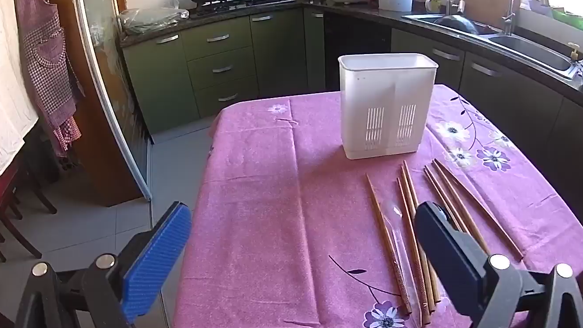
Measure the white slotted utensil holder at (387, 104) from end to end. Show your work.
Real size ≈ 16.5 cm
Edge pixels: (387, 53), (391, 155)
Apparent size = √((391 − 387)² + (155 − 53)²) = 102 px
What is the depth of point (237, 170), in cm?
43.2
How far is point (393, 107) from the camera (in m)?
0.383
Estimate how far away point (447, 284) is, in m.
0.073
